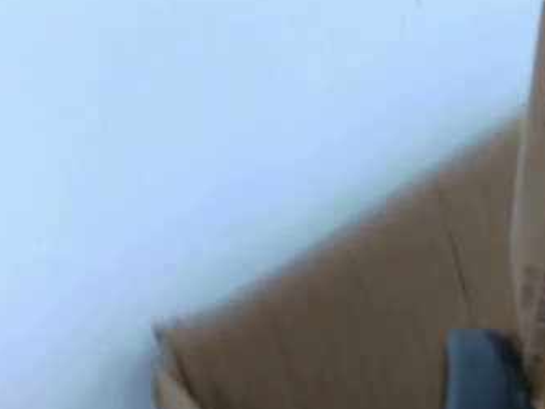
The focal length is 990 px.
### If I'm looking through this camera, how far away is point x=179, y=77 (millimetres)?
Estimated at 217mm.

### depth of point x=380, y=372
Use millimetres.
Maybe 276mm.

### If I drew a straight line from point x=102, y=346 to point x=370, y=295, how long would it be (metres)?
Best guess: 0.074m.

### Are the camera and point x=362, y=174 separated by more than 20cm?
Yes

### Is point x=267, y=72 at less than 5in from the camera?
No

